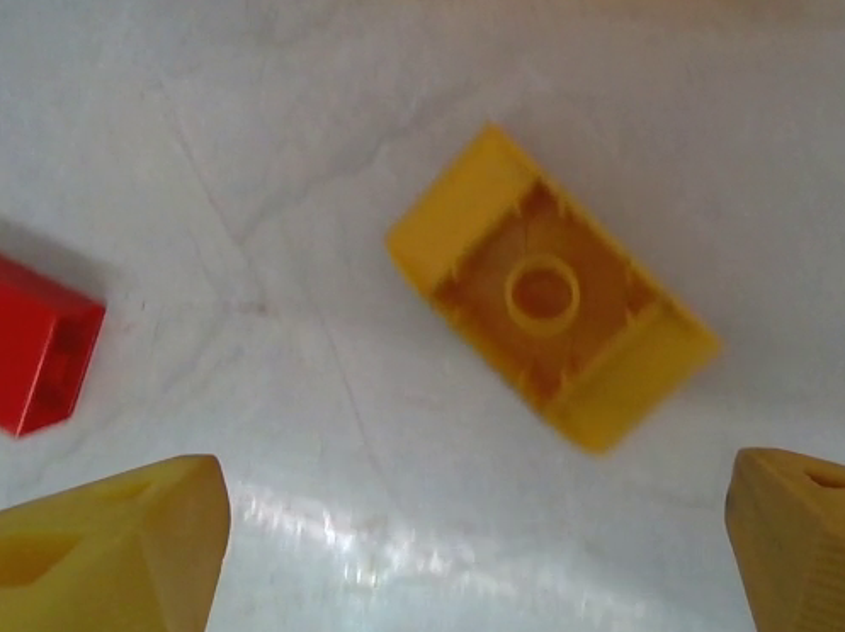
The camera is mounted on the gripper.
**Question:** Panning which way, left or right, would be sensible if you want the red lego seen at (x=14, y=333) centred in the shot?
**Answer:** Left

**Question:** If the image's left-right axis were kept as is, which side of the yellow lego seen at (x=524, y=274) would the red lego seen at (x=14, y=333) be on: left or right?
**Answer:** Left

